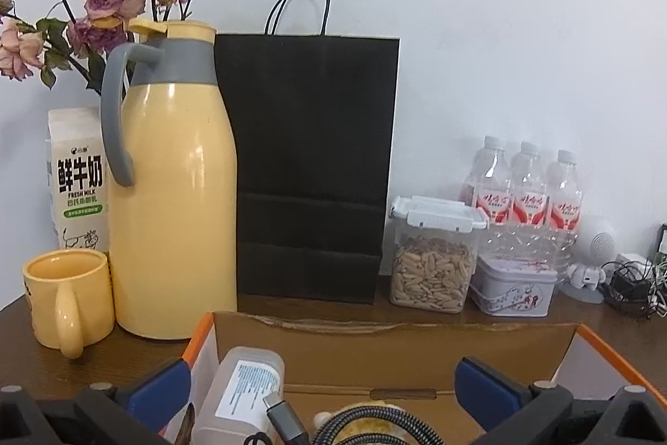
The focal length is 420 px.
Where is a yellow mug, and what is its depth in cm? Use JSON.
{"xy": [68, 289], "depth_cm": 32.7}
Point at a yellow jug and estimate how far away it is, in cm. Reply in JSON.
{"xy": [170, 151], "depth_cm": 34.7}
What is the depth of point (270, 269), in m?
0.53
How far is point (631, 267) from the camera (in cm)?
55.9
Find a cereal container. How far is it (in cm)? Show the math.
Position in the image: (436, 234)
Opposite edges: (394, 248), (476, 260)
Span in the image = √((476 − 394)² + (260 − 248)²) = 83 px
True span ≈ 10.3 cm
Depth = focal length × true span / span in the image = 420 × 10.3 / 83 = 52.1 cm
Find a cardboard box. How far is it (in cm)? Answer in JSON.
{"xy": [337, 364], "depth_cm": 33.3}
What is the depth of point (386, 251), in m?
0.57
